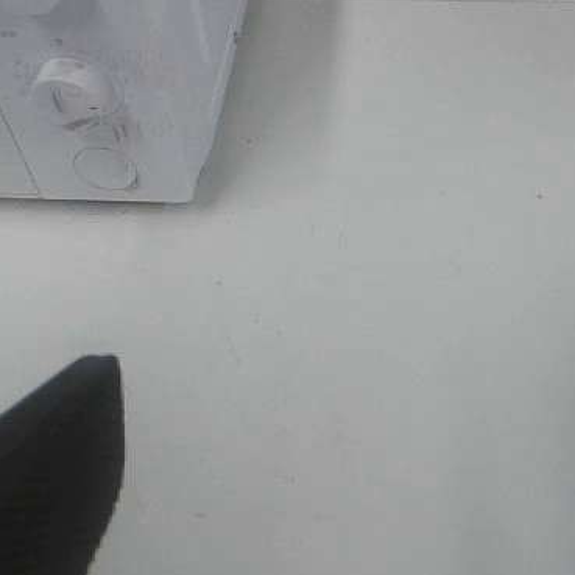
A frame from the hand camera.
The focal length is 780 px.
The lateral move that lines the hand up with the round button at (103,167) is 14 centimeters left.
Along the tool axis, the round button at (103,167) sits beyond the tool tip by 33 centimeters.
